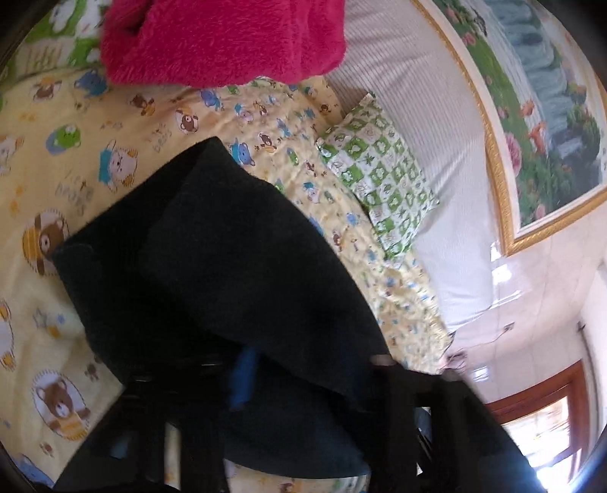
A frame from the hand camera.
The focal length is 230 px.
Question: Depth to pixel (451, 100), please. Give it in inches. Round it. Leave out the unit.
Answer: 15

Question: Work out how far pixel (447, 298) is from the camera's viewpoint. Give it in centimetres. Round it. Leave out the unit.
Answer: 75

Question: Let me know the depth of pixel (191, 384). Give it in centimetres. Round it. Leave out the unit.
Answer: 7

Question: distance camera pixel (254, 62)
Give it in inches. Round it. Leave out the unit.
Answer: 7

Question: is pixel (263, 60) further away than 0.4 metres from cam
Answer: no

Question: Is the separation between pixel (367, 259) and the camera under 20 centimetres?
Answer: no

